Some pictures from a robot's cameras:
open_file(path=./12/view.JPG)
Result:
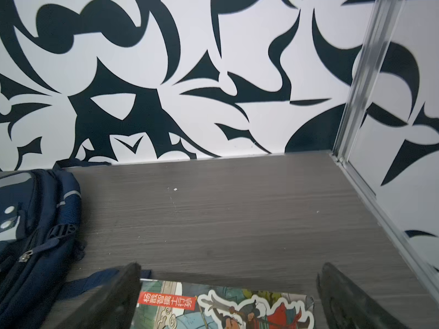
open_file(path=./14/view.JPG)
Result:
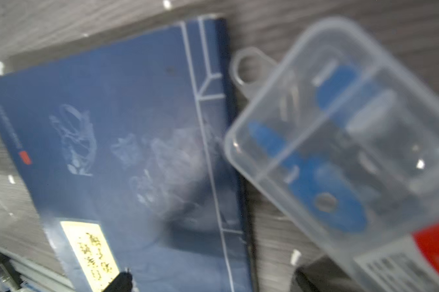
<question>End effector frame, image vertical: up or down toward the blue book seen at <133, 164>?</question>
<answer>Move up in the image.</answer>
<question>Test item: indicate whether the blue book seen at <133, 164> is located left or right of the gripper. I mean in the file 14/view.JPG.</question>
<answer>Looks like left.</answer>
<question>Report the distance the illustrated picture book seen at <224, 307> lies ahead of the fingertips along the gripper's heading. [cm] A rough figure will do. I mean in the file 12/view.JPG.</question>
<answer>Roughly 7cm.</answer>
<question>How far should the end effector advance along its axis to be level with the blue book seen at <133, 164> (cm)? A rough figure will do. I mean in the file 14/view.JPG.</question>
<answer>Roughly 2cm.</answer>
